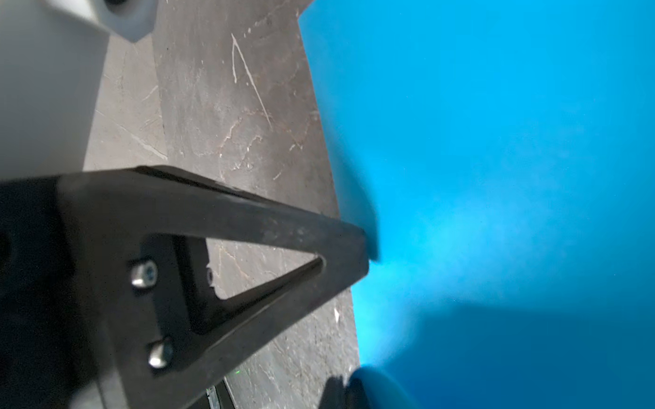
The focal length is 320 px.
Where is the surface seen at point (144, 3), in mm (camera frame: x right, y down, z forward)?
(-57, -59, 105)

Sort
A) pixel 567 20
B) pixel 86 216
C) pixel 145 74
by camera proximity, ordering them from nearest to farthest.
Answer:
pixel 567 20 < pixel 86 216 < pixel 145 74

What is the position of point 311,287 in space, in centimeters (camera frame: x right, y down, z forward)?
(-0.5, 2.4, 9.7)

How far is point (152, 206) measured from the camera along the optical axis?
0.08m

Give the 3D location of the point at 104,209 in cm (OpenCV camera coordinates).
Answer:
(-4.9, 0.1, 7.3)

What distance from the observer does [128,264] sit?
0.08m

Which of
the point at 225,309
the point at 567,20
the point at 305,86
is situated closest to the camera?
the point at 567,20

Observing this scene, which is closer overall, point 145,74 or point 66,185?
point 66,185

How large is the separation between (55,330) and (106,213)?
0.088ft

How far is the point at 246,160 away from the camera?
200mm

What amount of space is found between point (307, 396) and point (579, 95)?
17.8 cm

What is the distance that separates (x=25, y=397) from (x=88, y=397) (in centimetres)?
1.3

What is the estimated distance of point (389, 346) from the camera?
10.7 centimetres

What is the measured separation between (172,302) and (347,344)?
7.4 centimetres

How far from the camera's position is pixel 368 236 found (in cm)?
10.8

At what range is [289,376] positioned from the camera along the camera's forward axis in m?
0.20

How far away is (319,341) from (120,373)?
9.1 centimetres

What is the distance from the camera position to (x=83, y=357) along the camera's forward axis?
0.07 m

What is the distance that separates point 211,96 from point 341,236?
7.73 inches

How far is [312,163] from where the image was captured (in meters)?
0.13

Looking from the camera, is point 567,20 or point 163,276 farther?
point 163,276

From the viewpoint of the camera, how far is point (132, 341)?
0.250 feet

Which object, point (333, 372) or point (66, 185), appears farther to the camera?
point (333, 372)
